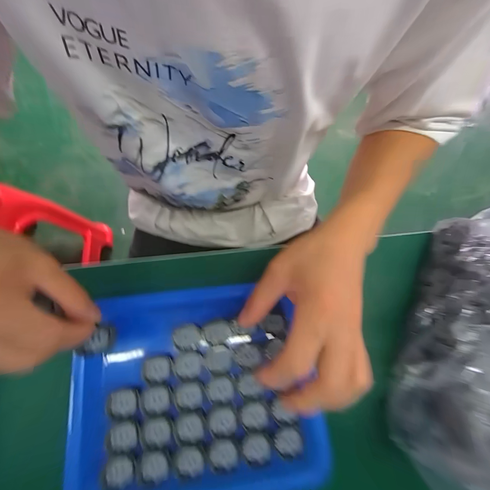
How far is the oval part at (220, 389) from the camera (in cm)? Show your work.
Edge pixels: (206, 390), (234, 390)
Actual span ≈ 2.7 cm
Apparent span = 234 − 206 = 28 px
Focal length ≈ 240 px
Depth = focal length × actual span / apparent span = 240 × 2.7 / 28 = 23.1 cm
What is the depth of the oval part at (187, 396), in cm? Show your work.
Edge pixels: (174, 397), (203, 397)
Actual span ≈ 2.7 cm
Apparent span = 203 − 174 = 29 px
Depth = focal length × actual span / apparent span = 240 × 2.7 / 29 = 22.3 cm
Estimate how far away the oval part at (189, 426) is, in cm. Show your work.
Edge pixels: (190, 412), (190, 443)
Actual span ≈ 2.8 cm
Apparent span = 443 − 412 = 31 px
Depth = focal length × actual span / apparent span = 240 × 2.8 / 31 = 21.7 cm
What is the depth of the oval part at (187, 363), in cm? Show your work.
Edge pixels: (173, 365), (202, 365)
Actual span ≈ 2.8 cm
Apparent span = 202 − 173 = 29 px
Depth = focal length × actual span / apparent span = 240 × 2.8 / 29 = 23.2 cm
